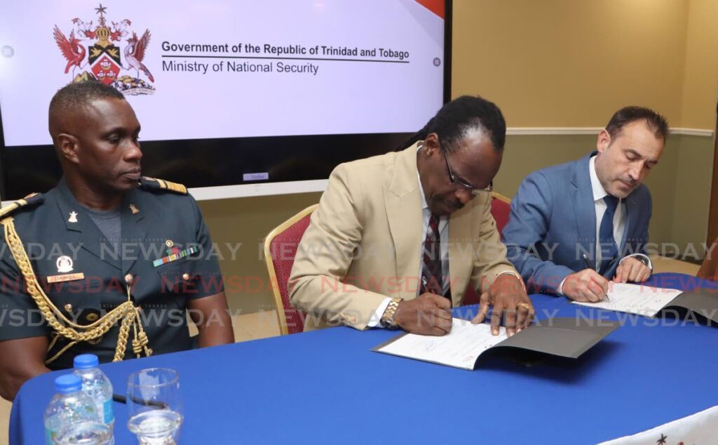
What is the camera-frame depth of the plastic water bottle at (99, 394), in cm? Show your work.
Edge pixels: (75, 356), (113, 427)
Real size across the line of sight ≈ 13.1 cm
Size in the image = sqrt((113 - 75)^2 + (427 - 356)^2) = 81 px
Focal length ≈ 610 px
Depth = focal length * real size / size in the image = 610 * 13.1 / 81 = 98.7 cm
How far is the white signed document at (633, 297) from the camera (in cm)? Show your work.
Edge pixels: (573, 303), (681, 291)
Real size across the line of sight ≈ 32.4 cm
Size in the image = sqrt((681 - 573)^2 + (303 - 291)^2) = 109 px
Depth = focal length * real size / size in the image = 610 * 32.4 / 109 = 181.3 cm
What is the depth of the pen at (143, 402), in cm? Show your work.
Edge pixels: (112, 397), (167, 407)
Real size across the line of sight ≈ 9.3 cm
Size in the image = sqrt((167 - 112)^2 + (407 - 397)^2) = 56 px
Depth = focal length * real size / size in the image = 610 * 9.3 / 56 = 101.3 cm
